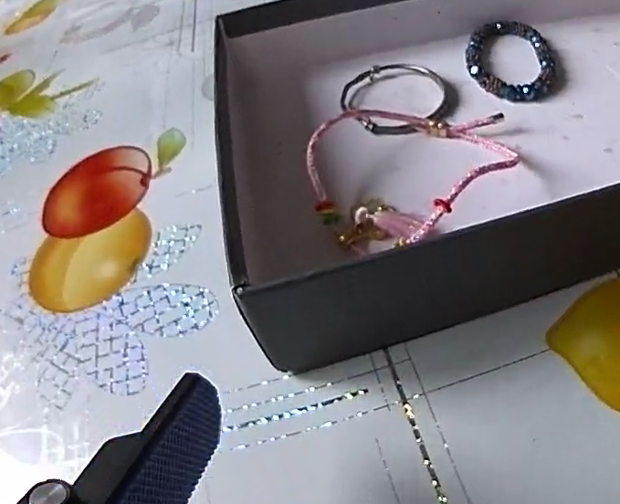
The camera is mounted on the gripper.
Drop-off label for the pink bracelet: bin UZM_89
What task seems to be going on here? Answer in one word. Sorting
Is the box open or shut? The box is open.
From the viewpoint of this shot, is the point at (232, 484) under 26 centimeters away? yes
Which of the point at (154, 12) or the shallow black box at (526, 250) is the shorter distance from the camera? The nearer to the camera, of the point at (154, 12) and the shallow black box at (526, 250), is the shallow black box at (526, 250).
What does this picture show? A dark box holding a pink cord bracelet, a silver-coloured ring-shaped band and a dark beaded ring sits on a fruit-patterned surface, with part of a gripper at the lower left.
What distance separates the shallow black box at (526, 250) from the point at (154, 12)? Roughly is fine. The segment joining the shallow black box at (526, 250) and the point at (154, 12) has a length of 35 centimeters.
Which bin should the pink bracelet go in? The pink bracelet should go in bin UZM_89.
